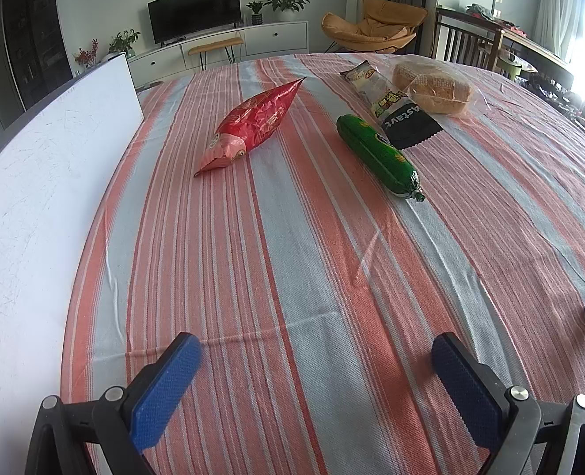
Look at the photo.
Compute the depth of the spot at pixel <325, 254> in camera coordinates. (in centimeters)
13.7 centimeters

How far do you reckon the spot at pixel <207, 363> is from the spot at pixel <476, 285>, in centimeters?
13.6 centimeters

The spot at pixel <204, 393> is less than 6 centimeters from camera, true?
no

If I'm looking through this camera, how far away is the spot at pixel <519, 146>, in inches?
8.2 inches

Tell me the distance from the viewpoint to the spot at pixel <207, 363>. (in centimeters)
10.4 centimeters

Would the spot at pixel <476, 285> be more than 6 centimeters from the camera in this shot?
yes

